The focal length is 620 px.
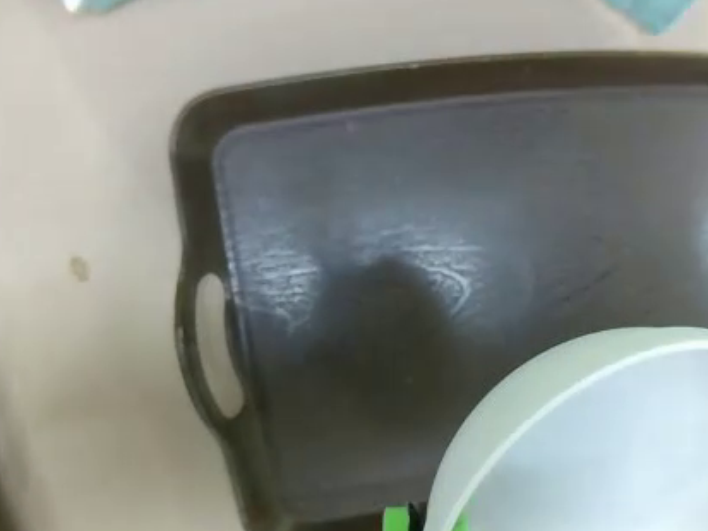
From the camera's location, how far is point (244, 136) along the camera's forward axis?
35.8cm

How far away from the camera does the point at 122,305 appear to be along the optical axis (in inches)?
14.19

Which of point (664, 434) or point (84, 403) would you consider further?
point (84, 403)

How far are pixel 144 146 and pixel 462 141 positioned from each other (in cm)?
19.0

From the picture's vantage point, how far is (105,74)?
352 mm

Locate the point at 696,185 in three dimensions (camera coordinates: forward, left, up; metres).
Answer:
(0.382, -0.234, 0.059)

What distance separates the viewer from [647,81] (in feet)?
1.223

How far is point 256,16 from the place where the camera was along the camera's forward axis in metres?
0.358

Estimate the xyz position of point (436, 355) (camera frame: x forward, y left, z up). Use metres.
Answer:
(0.373, -0.050, -0.054)

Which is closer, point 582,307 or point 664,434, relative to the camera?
point 664,434

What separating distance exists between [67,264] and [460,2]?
292 millimetres

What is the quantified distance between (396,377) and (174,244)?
0.156 metres

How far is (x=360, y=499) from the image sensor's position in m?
0.375

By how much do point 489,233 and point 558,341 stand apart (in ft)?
0.270

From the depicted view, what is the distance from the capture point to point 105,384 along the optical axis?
36.2 centimetres

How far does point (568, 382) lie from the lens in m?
0.117

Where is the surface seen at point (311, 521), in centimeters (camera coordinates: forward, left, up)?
(37.3, 2.9, -16.2)

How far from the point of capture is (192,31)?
1.166 feet

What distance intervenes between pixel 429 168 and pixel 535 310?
4.33 inches

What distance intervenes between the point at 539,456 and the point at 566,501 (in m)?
0.019

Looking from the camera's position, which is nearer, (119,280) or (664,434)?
(664,434)
